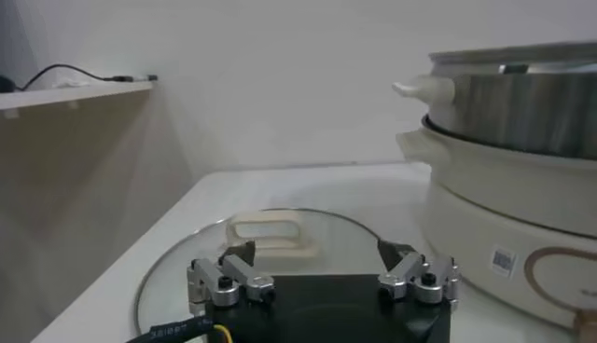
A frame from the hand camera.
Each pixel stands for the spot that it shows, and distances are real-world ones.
Now find how far the spot at (x=571, y=55) is from the spot at (x=67, y=315).
Around 47.0 cm

Now find how far the spot at (x=297, y=65) is from the spot at (x=173, y=18).
Around 25.9 cm

Now find how far the spot at (x=462, y=261) is from the spot at (x=528, y=116).
Around 15.1 cm

Find the depth of the spot at (x=571, y=55).
Around 18.6 cm

farther from camera: the spot at (x=297, y=65) or the spot at (x=67, y=315)?
The spot at (x=297, y=65)

how far away is the spot at (x=173, y=18) from the camera in this shot
Around 59.8 cm

am i right that the spot at (x=462, y=261) is further from camera than the spot at (x=528, y=116)
Yep

Does the spot at (x=112, y=169) sit beyond the 200 cm mark from the camera?
Nope

